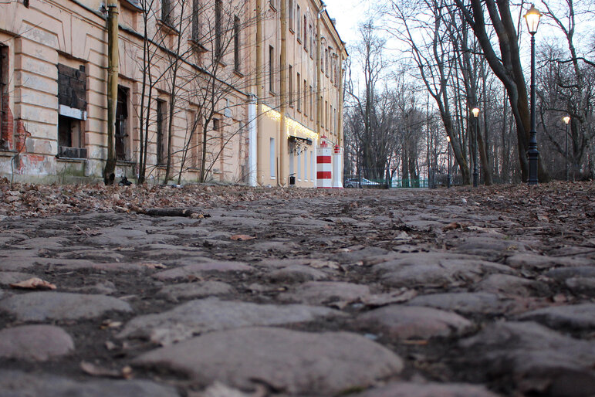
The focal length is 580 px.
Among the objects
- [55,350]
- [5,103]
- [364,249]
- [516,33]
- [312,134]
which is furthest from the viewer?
[312,134]

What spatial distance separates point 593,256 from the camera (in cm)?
287

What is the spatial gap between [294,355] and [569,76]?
4086 centimetres

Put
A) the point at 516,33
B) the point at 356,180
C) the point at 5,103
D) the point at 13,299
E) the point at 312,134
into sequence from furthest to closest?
the point at 356,180 → the point at 312,134 → the point at 516,33 → the point at 5,103 → the point at 13,299

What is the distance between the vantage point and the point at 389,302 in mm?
2021

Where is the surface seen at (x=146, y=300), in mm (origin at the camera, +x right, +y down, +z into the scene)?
(-561, 376, 2115)

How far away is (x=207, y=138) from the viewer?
1682 centimetres

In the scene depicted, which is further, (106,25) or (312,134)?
(312,134)

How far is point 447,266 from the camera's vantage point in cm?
261

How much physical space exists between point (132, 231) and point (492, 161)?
57.9 metres

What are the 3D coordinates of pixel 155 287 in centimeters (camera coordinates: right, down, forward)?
(-58, 36, 233)

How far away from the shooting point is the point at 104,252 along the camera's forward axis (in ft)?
10.9

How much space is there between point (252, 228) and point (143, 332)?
3.22 meters

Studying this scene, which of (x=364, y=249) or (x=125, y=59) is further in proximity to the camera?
(x=125, y=59)

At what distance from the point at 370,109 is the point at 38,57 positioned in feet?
138

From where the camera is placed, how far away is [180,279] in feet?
8.12

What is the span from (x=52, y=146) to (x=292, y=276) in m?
8.46

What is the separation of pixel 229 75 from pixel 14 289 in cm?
1671

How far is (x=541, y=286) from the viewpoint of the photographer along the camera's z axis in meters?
2.25

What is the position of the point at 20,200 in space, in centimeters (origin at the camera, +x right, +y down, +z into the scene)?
(-319, 2, 649)

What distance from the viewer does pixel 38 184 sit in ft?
29.2

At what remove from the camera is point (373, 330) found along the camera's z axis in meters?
1.68

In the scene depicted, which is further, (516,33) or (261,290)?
(516,33)
